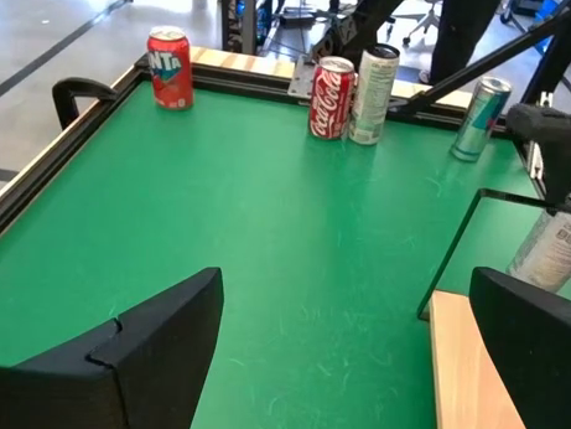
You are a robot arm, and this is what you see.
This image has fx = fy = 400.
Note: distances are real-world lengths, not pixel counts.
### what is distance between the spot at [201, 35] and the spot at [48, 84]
1169 mm

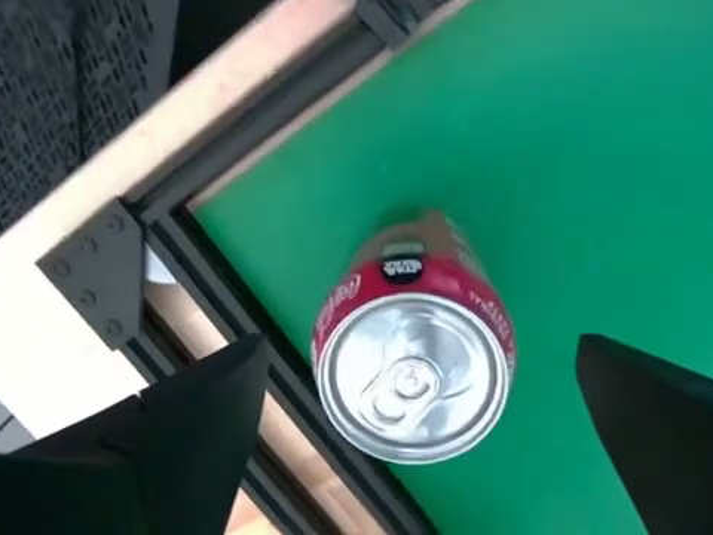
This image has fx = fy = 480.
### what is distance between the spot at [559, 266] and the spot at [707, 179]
77 mm

